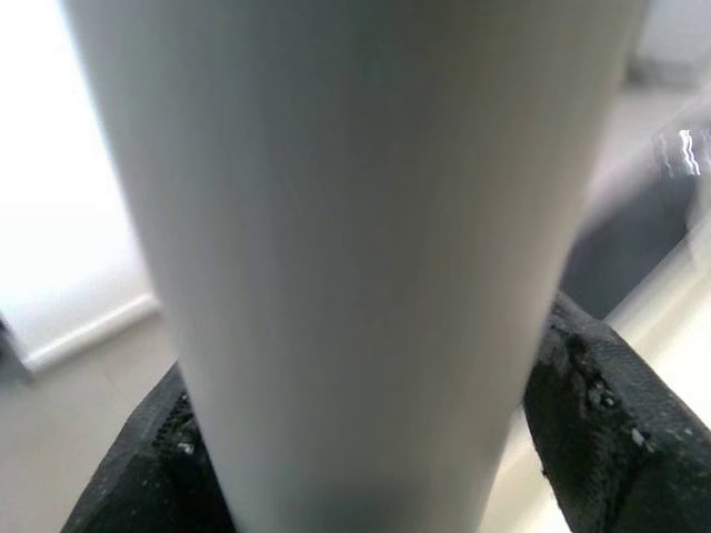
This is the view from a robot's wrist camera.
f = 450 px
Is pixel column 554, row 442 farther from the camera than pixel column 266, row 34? yes
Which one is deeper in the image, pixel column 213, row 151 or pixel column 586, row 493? pixel column 586, row 493
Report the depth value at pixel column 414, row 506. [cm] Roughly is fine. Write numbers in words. six centimetres
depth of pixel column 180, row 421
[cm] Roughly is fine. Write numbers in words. six centimetres
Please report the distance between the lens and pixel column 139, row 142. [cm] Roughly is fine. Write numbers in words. five centimetres
